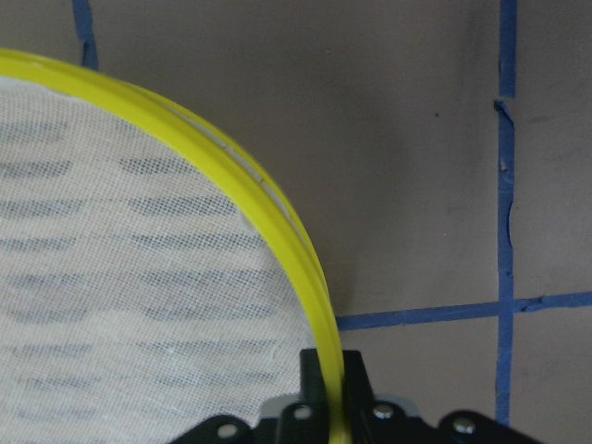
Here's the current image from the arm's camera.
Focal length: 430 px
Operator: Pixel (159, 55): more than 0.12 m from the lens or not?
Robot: Yes.
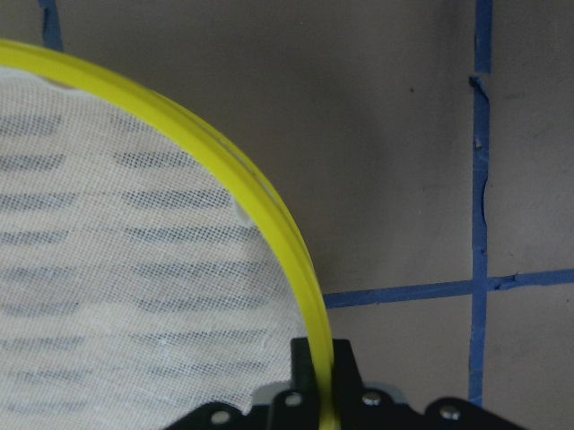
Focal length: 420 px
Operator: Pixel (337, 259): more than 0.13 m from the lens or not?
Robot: Yes.
